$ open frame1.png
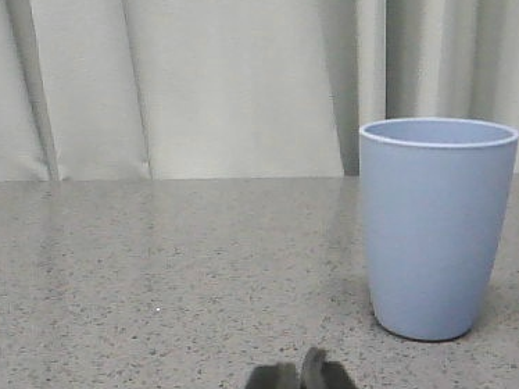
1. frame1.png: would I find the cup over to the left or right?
right
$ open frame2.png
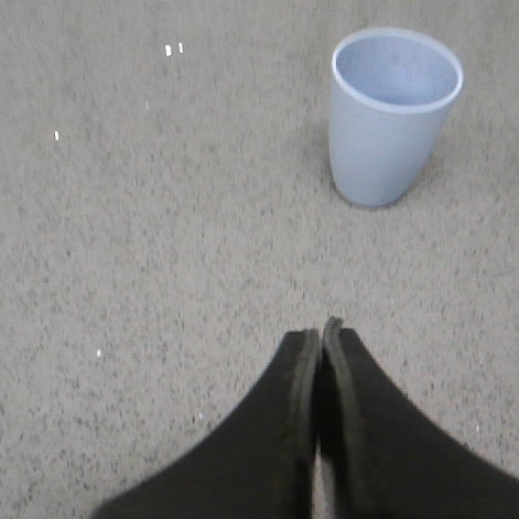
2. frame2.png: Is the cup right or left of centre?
right
